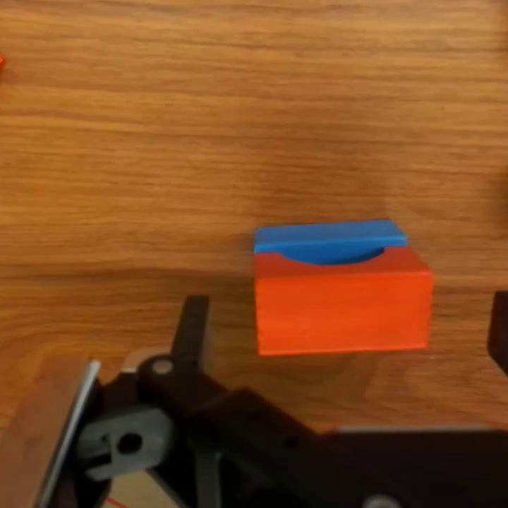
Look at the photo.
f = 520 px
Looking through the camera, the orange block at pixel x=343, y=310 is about 18.0 cm away.
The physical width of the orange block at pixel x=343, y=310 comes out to 3.1 cm.
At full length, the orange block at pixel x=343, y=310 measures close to 6.0 cm.
